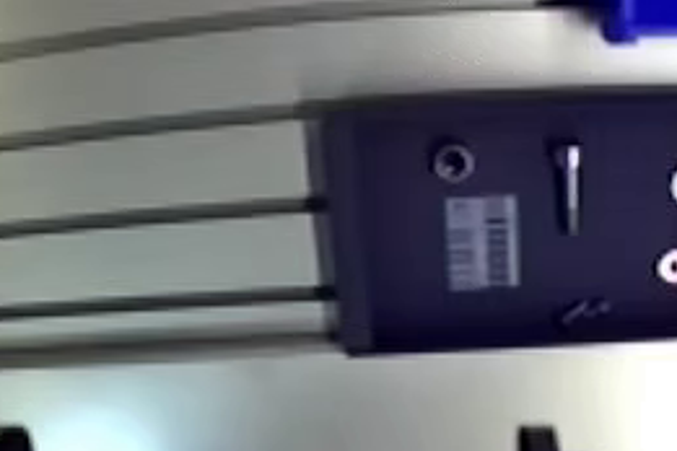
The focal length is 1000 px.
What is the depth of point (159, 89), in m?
0.489
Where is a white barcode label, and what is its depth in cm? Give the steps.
Location: (481, 216)
Opposite edges: (480, 198), (484, 289)
Apparent size = sqrt((484 - 480)**2 + (289 - 198)**2) = 91 px
Physical size ~ 4.8 cm
Depth = focal length * physical size / apparent size = 1000 * 4.8 / 91 = 52.7 cm
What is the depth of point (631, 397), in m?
0.551
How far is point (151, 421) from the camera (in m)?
0.555
